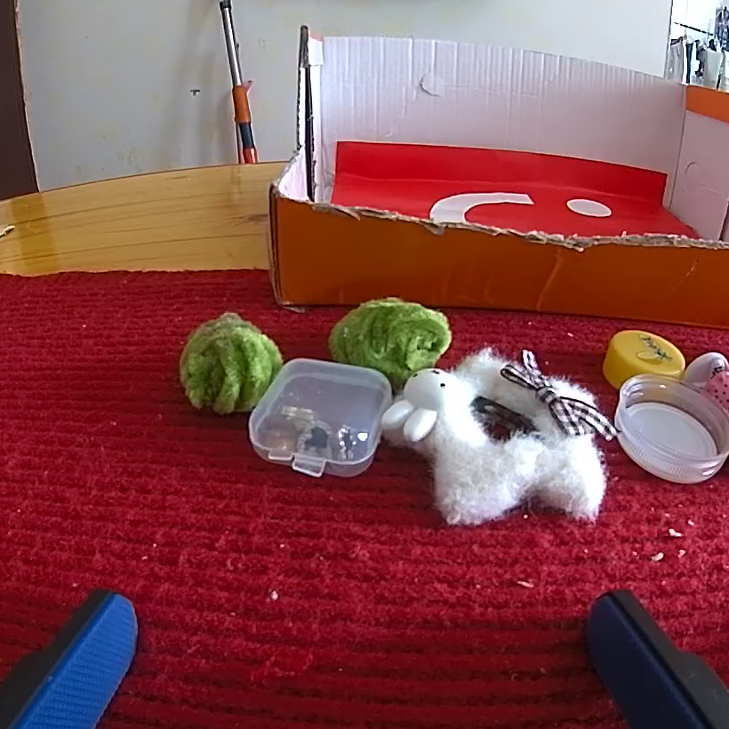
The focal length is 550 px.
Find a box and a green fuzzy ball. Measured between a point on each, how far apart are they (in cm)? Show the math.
Box: at (698, 148), depth ≈ 29.7 cm
Green fuzzy ball: at (228, 365), depth ≈ 14.8 cm
Gap across the image ≈ 33.8 cm
Depth gap = 29.7 - 14.8 = 14.9 cm
Total distance = √(gap across the image² + depth gap²) = √(33.8² + 14.9²) = 36.9 cm
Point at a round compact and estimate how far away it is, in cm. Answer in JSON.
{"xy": [678, 434], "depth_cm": 15.0}
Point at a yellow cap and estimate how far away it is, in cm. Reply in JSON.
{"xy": [634, 354], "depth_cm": 17.0}
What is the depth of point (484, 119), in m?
0.331
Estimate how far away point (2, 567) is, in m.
0.117
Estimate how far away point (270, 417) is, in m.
0.147
